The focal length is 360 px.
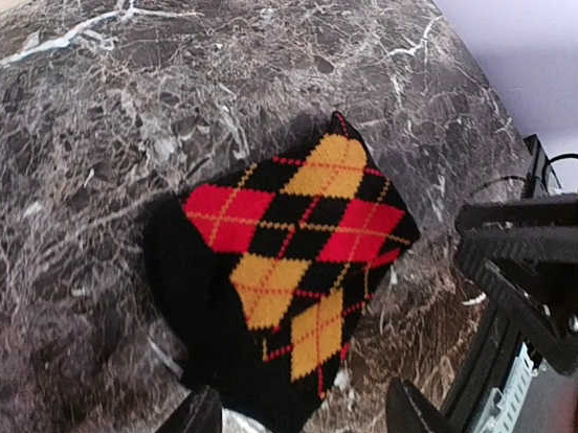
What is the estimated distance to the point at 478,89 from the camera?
0.38 metres

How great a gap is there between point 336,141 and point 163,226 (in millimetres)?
93

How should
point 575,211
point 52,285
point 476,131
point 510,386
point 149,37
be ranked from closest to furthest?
point 52,285 < point 575,211 < point 149,37 < point 510,386 < point 476,131

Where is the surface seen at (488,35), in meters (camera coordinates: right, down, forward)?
(0.293, -0.267, 0.426)

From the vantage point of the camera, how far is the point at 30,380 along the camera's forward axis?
11.0 cm

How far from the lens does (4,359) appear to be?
0.11 meters

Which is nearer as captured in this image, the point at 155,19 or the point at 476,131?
the point at 155,19

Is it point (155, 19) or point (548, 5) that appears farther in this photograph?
point (548, 5)

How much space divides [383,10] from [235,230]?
0.28 meters

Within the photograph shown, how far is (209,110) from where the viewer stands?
18.4cm

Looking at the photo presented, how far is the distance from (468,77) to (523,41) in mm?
154

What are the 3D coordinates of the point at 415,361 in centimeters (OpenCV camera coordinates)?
(8.4, 9.7, 21.7)

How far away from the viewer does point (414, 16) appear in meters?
0.35

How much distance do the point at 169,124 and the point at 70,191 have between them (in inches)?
2.33

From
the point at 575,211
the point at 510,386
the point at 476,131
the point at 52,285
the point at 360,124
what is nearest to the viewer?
the point at 52,285

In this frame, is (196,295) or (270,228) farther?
(270,228)

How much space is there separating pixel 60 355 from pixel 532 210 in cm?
23.3

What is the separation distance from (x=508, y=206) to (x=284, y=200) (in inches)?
4.67

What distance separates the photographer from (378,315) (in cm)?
21.0

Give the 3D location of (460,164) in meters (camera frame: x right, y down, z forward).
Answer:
(0.157, -0.047, 0.304)

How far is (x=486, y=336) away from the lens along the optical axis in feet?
0.88

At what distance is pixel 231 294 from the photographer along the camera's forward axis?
0.15 m

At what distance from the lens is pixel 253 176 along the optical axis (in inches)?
6.88
